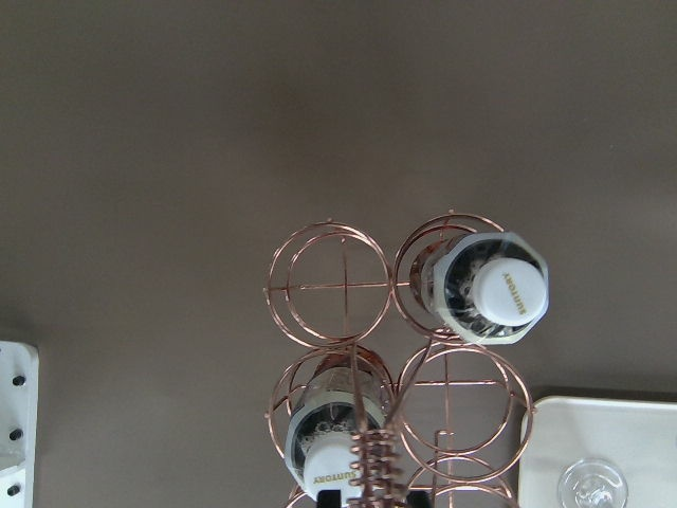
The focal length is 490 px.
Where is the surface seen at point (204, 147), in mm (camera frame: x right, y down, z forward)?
(-141, -115, 518)

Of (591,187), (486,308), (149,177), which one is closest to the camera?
(486,308)

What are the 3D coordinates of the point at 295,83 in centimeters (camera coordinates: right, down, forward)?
(-4.5, -17.9, 50.8)

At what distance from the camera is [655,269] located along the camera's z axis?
1.602 ft

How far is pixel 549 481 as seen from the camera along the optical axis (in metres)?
0.503

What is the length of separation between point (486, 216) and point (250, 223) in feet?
0.799

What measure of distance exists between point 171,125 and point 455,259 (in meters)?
0.390

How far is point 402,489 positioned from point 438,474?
1.267ft

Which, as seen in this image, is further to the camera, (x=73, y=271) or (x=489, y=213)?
(x=73, y=271)

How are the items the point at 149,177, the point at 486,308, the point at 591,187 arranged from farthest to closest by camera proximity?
1. the point at 149,177
2. the point at 591,187
3. the point at 486,308

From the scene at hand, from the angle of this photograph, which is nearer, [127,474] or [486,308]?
[486,308]

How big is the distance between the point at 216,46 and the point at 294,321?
0.979ft

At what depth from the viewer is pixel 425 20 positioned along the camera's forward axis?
1.627 ft

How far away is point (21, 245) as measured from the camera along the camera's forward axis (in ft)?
1.769

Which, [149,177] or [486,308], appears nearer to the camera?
[486,308]

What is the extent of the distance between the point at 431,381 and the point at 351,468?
343mm

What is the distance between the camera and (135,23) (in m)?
0.517

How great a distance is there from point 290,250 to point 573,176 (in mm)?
296

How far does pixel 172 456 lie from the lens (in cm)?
53.5

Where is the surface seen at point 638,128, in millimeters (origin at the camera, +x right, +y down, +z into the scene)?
(296, -127, 485)

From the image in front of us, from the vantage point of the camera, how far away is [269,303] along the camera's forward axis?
0.516m

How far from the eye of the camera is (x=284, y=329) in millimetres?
515

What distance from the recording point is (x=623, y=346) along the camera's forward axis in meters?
0.493
